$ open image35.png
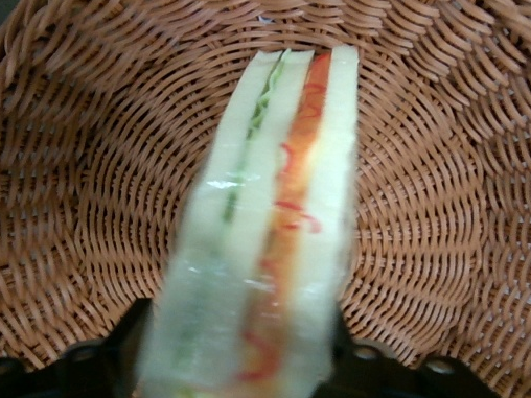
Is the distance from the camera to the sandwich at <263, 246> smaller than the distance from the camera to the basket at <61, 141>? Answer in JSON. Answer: {"estimate": true}
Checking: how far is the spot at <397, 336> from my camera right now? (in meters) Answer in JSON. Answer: {"estimate_m": 0.225}
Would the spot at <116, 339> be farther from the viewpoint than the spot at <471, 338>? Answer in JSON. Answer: {"estimate": false}
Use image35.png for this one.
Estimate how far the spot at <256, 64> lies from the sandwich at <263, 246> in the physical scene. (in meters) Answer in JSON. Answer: {"estimate_m": 0.095}
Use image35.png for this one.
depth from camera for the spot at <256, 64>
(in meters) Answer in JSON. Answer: {"estimate_m": 0.189}
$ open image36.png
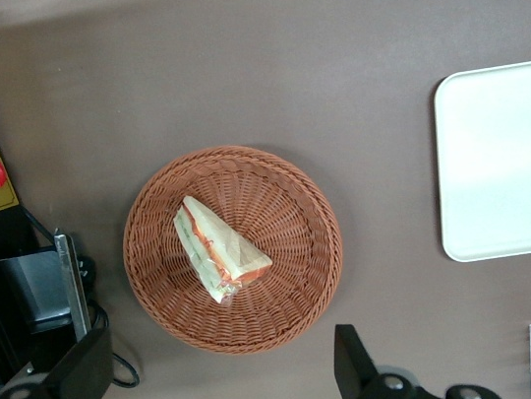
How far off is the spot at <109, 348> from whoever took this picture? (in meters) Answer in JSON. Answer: {"estimate_m": 0.143}
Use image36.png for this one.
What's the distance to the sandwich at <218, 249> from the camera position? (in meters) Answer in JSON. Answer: {"estimate_m": 0.462}
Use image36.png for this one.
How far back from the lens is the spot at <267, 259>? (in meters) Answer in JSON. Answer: {"estimate_m": 0.517}
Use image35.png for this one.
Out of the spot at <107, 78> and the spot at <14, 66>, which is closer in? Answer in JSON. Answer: {"estimate": "spot at <14, 66>"}
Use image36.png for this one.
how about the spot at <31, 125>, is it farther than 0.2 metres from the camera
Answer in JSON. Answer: {"estimate": true}
